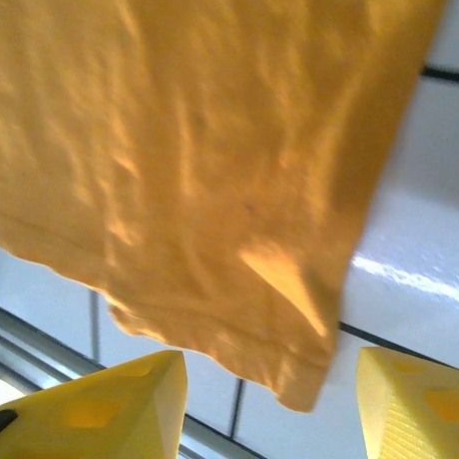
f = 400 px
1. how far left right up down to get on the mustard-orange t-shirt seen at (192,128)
I'd say 0.030 metres left and 0.035 metres up.
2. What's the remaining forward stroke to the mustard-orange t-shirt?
Still 0.092 metres.
